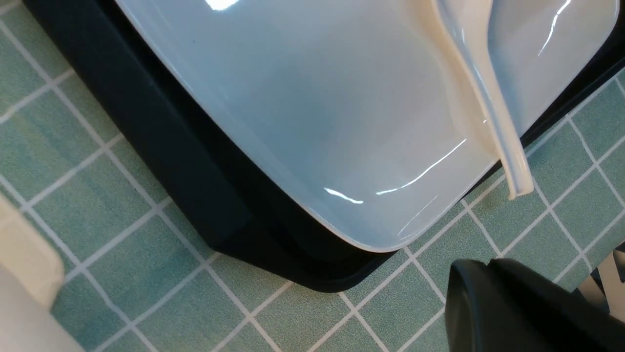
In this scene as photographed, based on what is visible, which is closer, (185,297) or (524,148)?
(185,297)

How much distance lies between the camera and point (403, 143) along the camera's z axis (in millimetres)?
252

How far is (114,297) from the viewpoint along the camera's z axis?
226 millimetres

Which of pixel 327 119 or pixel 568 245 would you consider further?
pixel 568 245

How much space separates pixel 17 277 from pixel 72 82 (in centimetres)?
9.9

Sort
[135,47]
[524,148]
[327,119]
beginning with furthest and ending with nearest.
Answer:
[524,148] → [327,119] → [135,47]

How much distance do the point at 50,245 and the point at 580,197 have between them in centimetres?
32.2

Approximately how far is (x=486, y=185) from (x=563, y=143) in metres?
0.065

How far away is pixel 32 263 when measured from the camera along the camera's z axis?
0.217 meters

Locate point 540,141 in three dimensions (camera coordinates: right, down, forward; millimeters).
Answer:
(148, -27, 290)

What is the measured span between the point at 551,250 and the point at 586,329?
237mm

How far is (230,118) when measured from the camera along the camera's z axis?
22.9cm

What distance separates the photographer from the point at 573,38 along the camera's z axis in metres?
0.276

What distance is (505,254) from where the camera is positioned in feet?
0.940

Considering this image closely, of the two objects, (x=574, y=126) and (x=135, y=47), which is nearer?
(x=135, y=47)

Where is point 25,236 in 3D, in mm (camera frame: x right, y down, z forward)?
(-141, 27, 217)

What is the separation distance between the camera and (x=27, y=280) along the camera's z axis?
21.7 cm

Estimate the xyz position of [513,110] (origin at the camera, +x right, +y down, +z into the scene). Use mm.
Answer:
(118, -42, 261)

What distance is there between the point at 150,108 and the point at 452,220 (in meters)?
0.186

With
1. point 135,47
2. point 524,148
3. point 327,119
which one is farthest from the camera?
point 524,148

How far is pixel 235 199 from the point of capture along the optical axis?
8.35 inches

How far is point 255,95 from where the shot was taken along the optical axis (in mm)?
233

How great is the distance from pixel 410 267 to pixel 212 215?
5.01 inches
